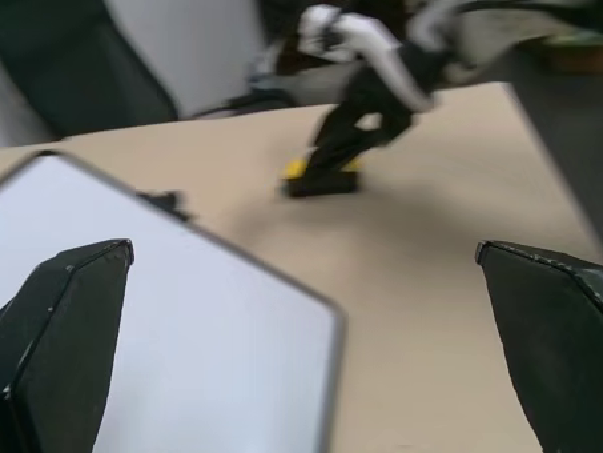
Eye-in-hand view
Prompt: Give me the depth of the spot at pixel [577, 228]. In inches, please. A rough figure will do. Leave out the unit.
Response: 14

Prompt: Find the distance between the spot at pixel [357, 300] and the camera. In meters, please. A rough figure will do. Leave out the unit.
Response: 0.32

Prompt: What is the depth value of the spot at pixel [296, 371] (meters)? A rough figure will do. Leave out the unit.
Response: 0.26

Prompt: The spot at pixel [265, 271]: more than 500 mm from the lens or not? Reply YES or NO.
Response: NO

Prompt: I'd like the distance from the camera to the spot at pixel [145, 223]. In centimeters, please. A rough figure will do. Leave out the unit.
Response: 28

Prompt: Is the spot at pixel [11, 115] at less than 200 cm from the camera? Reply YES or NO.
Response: YES

